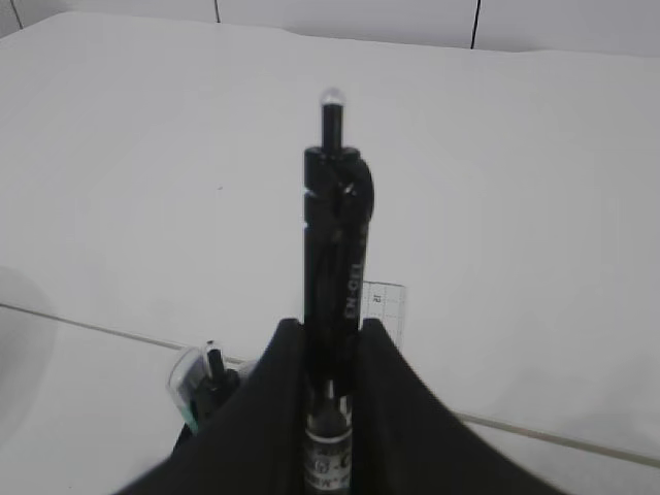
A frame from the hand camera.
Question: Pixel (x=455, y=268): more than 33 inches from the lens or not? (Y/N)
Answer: N

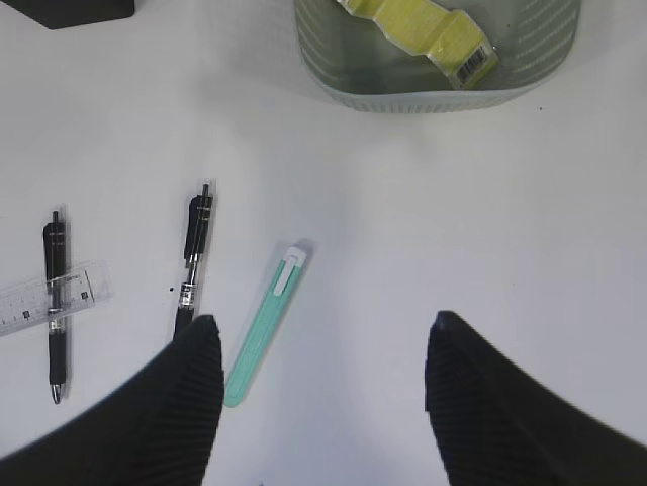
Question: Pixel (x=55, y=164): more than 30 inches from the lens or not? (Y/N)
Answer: N

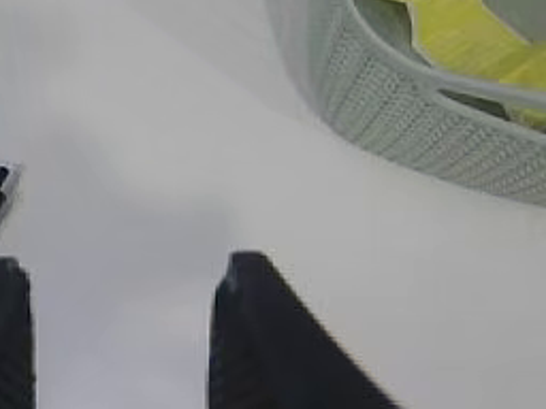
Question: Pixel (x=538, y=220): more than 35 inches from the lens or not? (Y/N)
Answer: N

